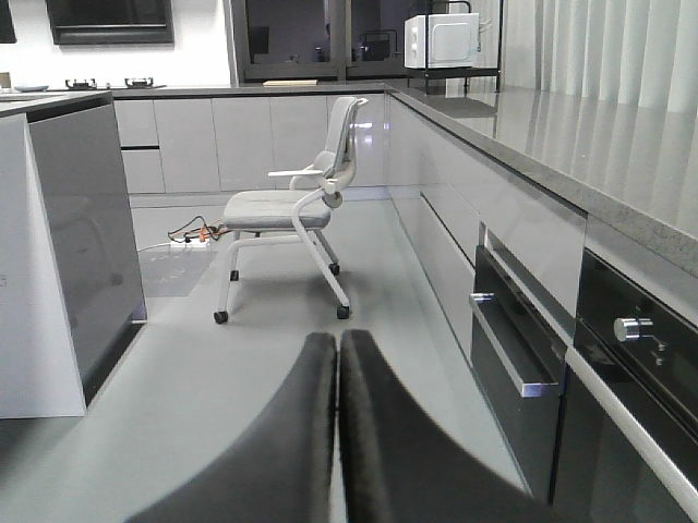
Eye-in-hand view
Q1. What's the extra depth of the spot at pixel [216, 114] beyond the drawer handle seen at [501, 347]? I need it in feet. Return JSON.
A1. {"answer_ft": 8.6}

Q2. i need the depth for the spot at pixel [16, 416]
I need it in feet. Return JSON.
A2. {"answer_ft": 5.4}

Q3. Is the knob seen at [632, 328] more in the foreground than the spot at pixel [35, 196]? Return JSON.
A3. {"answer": true}

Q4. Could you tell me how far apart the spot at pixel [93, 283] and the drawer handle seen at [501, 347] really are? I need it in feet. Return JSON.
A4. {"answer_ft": 4.2}

